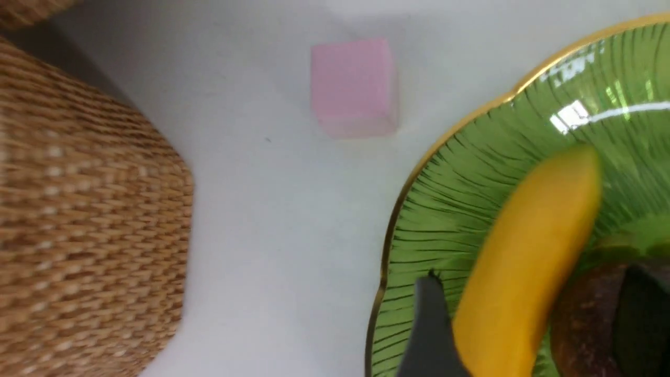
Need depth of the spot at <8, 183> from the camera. 0.159 m
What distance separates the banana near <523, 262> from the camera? 0.191 m
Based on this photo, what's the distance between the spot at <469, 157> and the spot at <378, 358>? 0.097 m
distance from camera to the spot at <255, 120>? 0.277 m
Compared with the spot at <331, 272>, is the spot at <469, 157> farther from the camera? No
